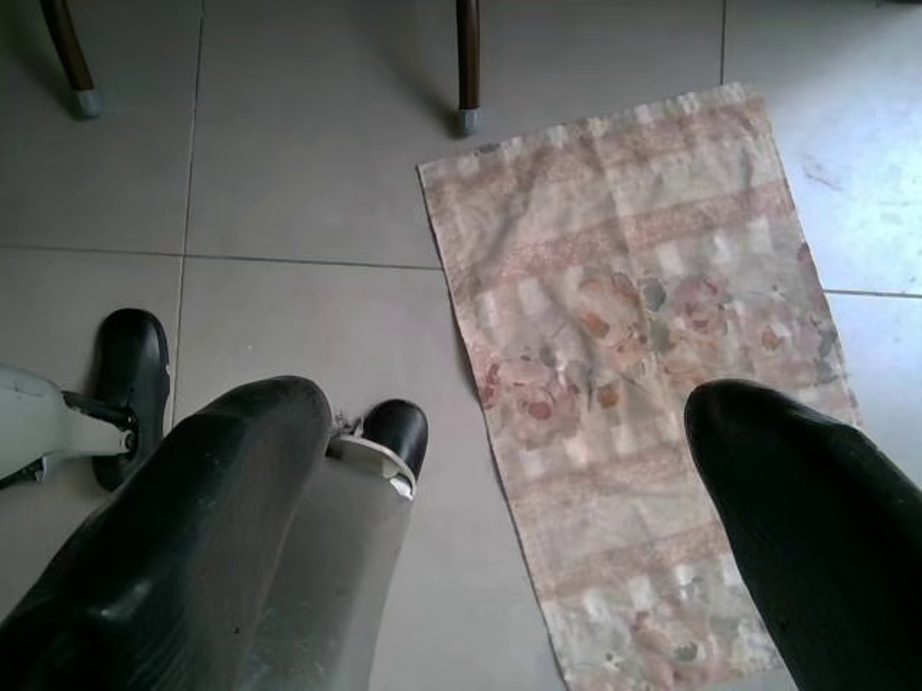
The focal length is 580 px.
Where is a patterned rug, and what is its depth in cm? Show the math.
Position in the image: (625, 255)
Endpoints: (493, 444), (838, 348)
Size in pixels = √((838 - 493)² + (444 - 348)²) = 358 px
Actual size ≈ 39.4 cm
Depth = focal length · actual size / size in pixels = 580 · 39.4 / 358 = 63.8 cm
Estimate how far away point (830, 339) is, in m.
0.634
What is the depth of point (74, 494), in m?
0.624
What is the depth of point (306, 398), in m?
0.098
